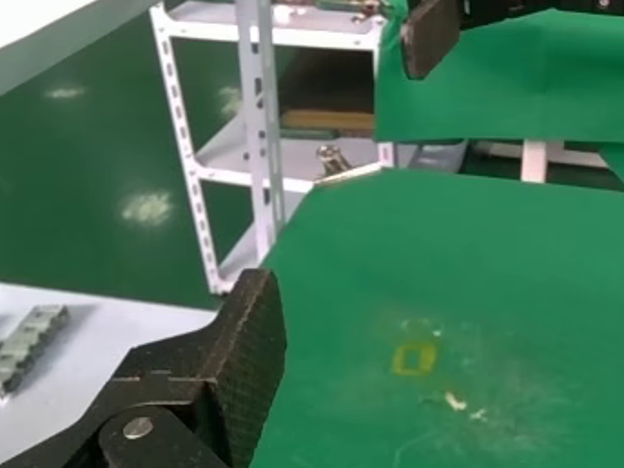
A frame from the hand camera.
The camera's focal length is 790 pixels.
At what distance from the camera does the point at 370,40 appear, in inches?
The point at 370,40 sits about 57.0 in away.
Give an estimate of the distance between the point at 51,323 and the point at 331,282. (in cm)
~29.6 cm
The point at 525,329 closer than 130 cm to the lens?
yep
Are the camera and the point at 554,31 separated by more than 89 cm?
yep
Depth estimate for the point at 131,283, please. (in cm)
Roughly 214.3 cm.
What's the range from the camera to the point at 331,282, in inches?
26.9 in from the camera.
